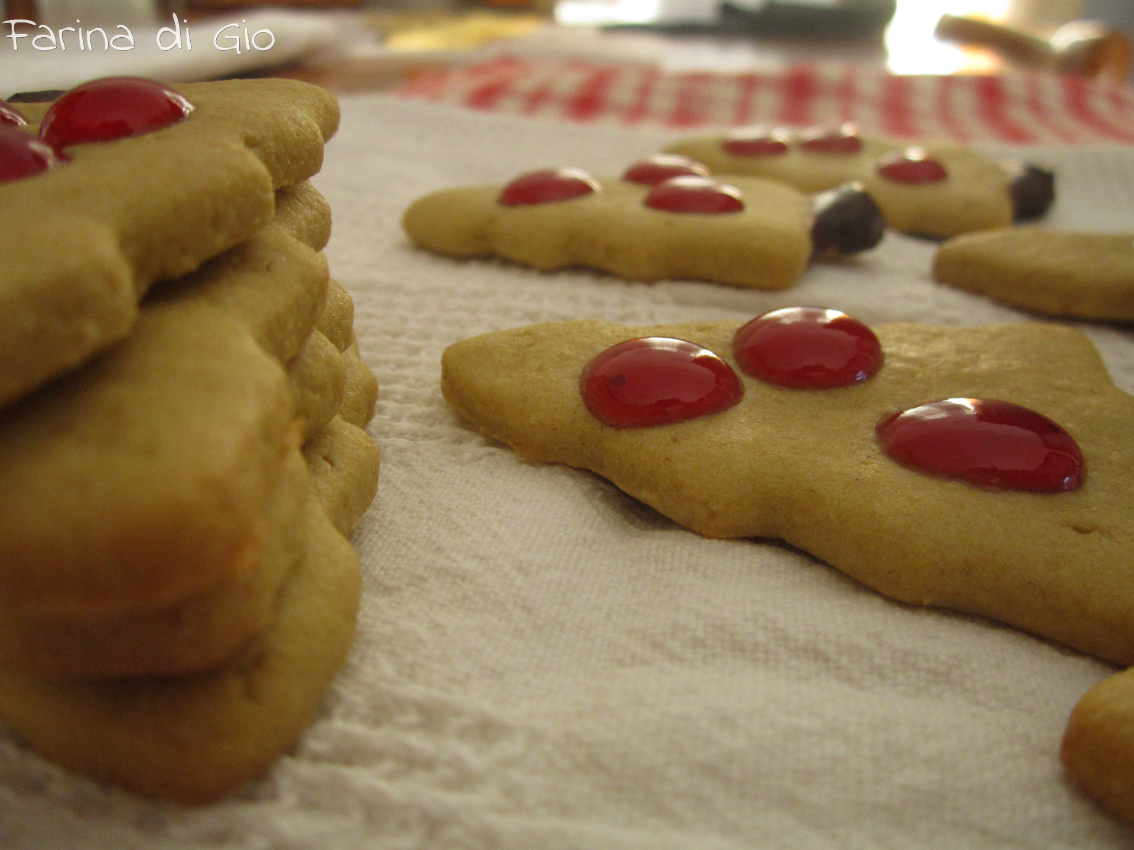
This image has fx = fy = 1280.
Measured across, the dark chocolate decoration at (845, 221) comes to twelve millimetres.
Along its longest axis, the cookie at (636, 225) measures seventy-three millimetres.
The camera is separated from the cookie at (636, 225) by one hundred ninety-three millimetres.
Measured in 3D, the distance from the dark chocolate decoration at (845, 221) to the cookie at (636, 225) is thirty-four millimetres.
